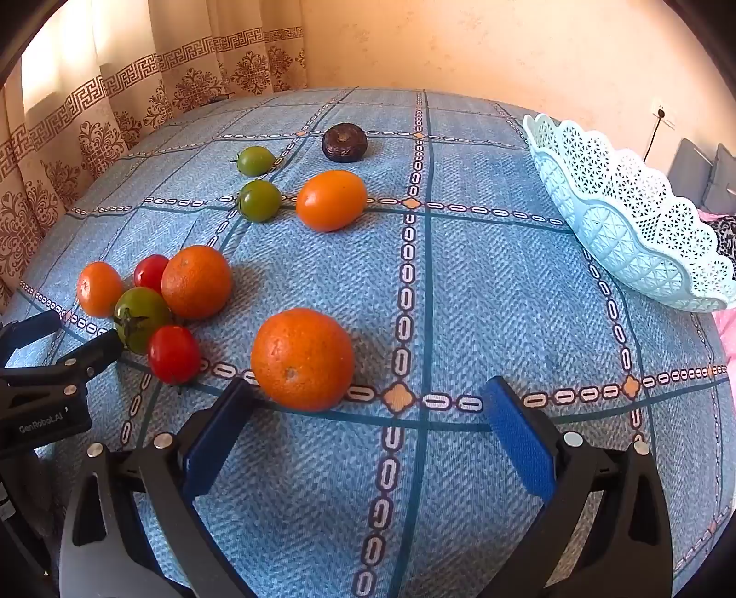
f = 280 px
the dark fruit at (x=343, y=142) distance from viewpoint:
20.9 cm
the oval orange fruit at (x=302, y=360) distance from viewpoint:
8.9 cm
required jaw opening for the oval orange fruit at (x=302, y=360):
3.7 cm
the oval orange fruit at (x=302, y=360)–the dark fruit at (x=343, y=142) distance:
19.4 cm
